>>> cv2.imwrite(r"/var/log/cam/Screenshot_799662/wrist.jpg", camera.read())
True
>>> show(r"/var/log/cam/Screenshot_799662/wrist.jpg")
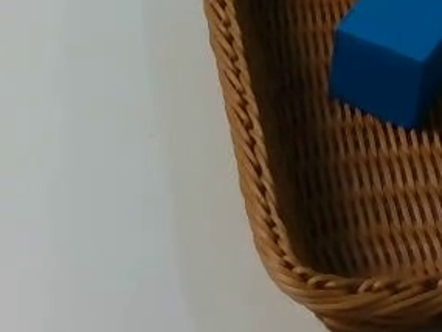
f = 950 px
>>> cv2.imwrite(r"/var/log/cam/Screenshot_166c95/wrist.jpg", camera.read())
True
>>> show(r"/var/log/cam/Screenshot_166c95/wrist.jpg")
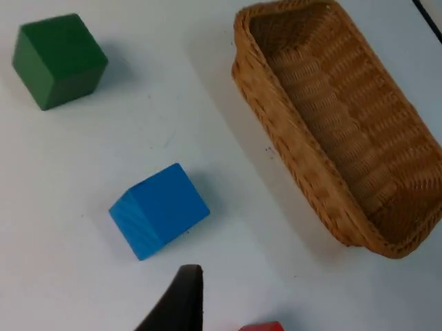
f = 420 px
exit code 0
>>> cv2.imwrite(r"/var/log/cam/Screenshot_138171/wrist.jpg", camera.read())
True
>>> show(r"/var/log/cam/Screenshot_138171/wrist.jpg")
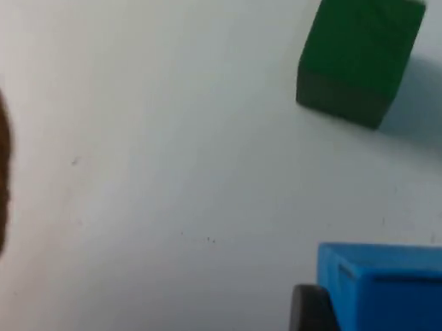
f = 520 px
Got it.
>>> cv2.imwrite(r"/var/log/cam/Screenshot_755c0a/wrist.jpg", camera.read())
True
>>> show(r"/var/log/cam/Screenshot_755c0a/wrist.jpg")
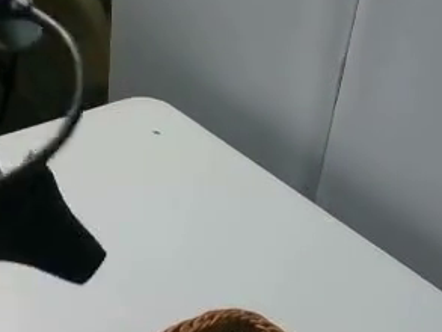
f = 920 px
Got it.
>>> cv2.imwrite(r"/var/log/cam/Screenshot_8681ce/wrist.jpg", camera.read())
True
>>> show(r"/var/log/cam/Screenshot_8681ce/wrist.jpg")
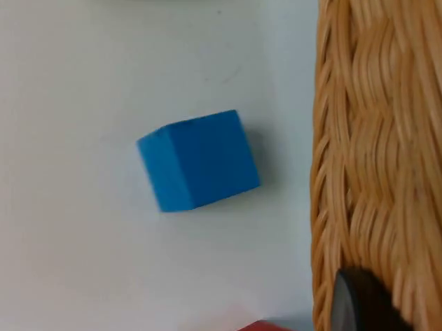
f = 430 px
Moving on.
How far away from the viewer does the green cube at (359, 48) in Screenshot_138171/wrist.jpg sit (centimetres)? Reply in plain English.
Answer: The picture puts the green cube at (359, 48) in Screenshot_138171/wrist.jpg at a depth of 24.7cm.
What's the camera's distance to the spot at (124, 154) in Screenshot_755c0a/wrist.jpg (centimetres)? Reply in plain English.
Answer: Relative to the camera, the spot at (124, 154) in Screenshot_755c0a/wrist.jpg sits at a depth of 100.2cm.
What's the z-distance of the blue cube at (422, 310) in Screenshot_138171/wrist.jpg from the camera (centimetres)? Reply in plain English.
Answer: From the lens, the blue cube at (422, 310) in Screenshot_138171/wrist.jpg is about 9.0cm away.
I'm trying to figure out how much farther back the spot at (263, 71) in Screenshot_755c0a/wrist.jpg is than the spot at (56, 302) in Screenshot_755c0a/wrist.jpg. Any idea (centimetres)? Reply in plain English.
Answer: The spot at (263, 71) in Screenshot_755c0a/wrist.jpg is more remote from the camera than the spot at (56, 302) in Screenshot_755c0a/wrist.jpg by 27.8cm.
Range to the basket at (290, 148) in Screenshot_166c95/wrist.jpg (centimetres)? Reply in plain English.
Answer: The camera sees the basket at (290, 148) in Screenshot_166c95/wrist.jpg at a depth of 44.7cm.
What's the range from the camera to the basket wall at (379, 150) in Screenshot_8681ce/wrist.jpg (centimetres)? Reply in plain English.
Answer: The z-distance from the camera to the basket wall at (379, 150) in Screenshot_8681ce/wrist.jpg is 9.5cm.
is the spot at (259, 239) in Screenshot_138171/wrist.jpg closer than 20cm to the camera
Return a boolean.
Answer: False
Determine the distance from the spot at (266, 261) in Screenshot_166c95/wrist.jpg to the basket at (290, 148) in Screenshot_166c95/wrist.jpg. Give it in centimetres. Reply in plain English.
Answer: The distance separating the spot at (266, 261) in Screenshot_166c95/wrist.jpg and the basket at (290, 148) in Screenshot_166c95/wrist.jpg is roughly 12.2cm.
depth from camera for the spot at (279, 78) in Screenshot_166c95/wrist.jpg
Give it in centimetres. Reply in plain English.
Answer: The distance between the lens and the spot at (279, 78) in Screenshot_166c95/wrist.jpg is 51.8cm.
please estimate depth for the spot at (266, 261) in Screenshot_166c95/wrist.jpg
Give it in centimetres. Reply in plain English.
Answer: The camera sees the spot at (266, 261) in Screenshot_166c95/wrist.jpg at a depth of 40.4cm.
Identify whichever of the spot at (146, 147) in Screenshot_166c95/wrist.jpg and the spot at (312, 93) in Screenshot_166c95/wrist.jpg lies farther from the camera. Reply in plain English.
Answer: Looking at the spot at (146, 147) in Screenshot_166c95/wrist.jpg and the spot at (312, 93) in Screenshot_166c95/wrist.jpg, the one further back is the spot at (312, 93) in Screenshot_166c95/wrist.jpg.
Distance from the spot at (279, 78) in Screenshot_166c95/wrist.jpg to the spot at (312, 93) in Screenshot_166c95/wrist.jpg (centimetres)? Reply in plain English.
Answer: As the crow flies, the spot at (312, 93) in Screenshot_166c95/wrist.jpg to the spot at (279, 78) in Screenshot_166c95/wrist.jpg is 5.0cm.
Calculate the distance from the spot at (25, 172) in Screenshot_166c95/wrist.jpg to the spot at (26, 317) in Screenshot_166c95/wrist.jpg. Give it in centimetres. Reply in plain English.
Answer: The 3D distance between the spot at (25, 172) in Screenshot_166c95/wrist.jpg and the spot at (26, 317) in Screenshot_166c95/wrist.jpg comes to 10.8cm.
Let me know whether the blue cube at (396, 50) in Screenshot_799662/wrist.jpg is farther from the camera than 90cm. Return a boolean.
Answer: False
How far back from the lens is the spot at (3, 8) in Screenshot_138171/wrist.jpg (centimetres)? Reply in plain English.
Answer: The spot at (3, 8) in Screenshot_138171/wrist.jpg sits 33.0cm from the camera.
